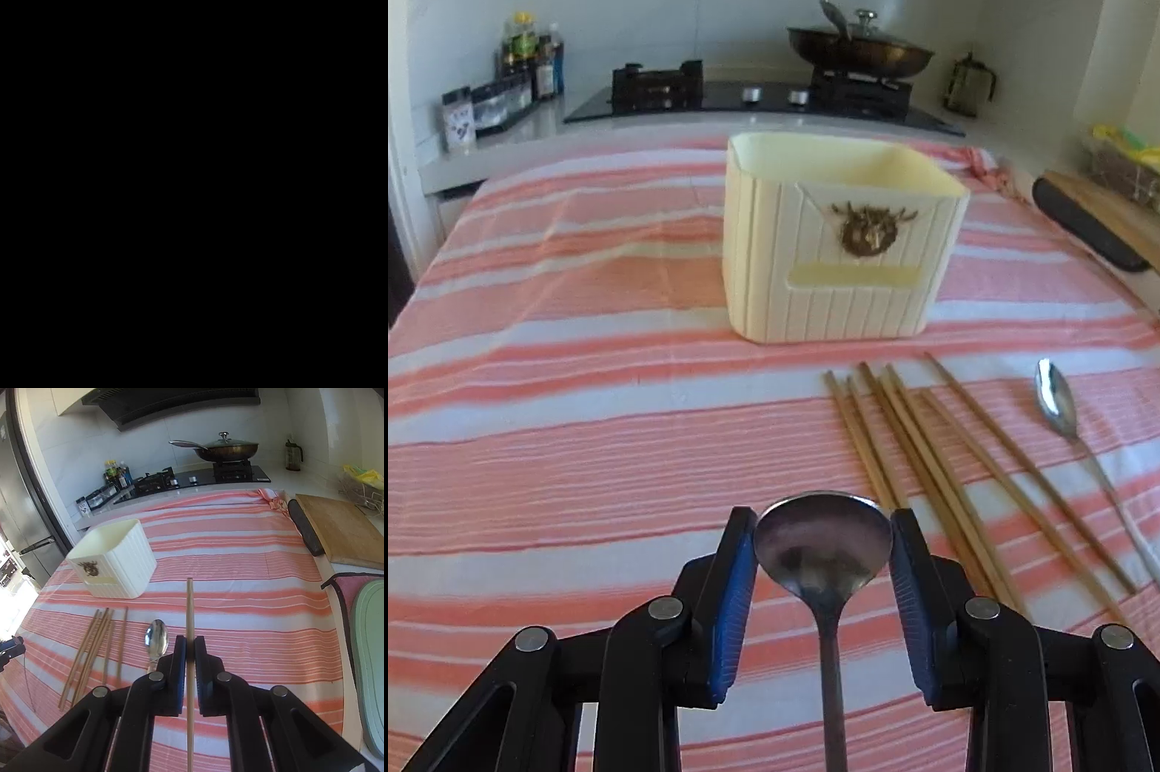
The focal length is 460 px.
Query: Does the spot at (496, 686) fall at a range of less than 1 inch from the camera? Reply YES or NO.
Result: NO
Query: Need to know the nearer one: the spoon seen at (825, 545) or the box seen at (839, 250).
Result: The spoon
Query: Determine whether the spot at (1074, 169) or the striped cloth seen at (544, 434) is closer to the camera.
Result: The striped cloth seen at (544, 434)
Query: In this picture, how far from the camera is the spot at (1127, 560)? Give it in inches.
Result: Around 8.5 inches
